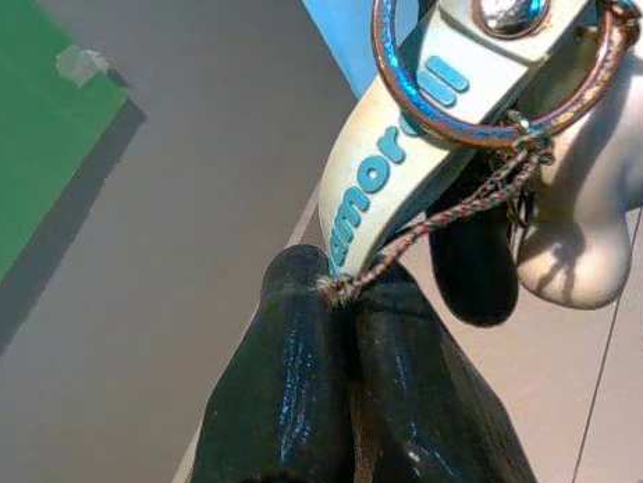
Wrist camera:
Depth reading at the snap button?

Roughly 7.9 cm.

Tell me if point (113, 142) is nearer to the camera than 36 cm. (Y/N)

N.

